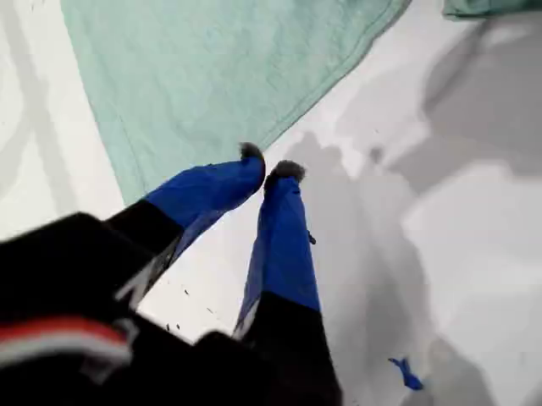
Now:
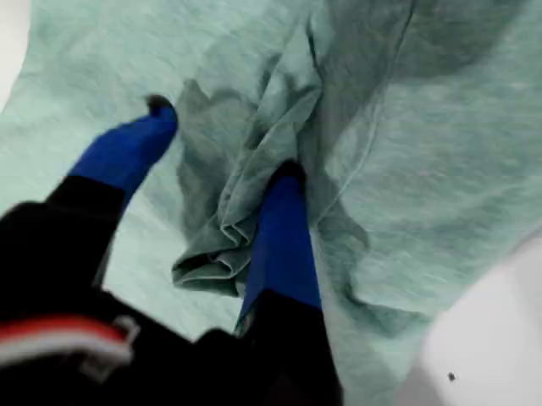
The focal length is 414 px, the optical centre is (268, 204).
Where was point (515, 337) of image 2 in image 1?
out of view
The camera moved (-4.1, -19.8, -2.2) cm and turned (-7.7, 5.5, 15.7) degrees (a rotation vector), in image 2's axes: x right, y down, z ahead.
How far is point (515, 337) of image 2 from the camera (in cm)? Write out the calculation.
In image 1: out of view, so can't triangulate
Depth by eye: about 14.1 cm
